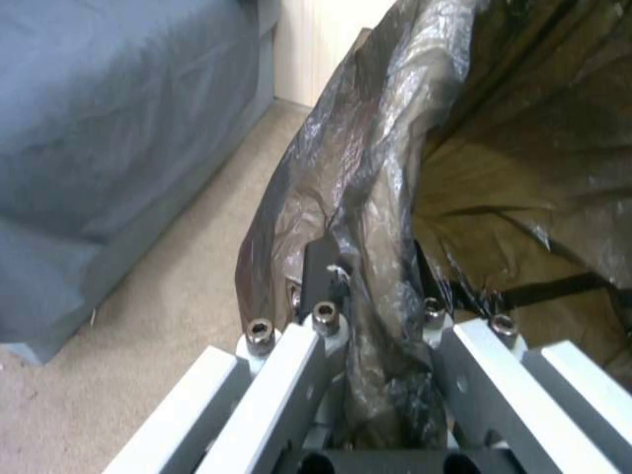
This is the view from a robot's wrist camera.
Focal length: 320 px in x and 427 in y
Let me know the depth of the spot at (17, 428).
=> 0.426 m.
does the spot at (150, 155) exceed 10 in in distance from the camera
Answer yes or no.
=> Yes.
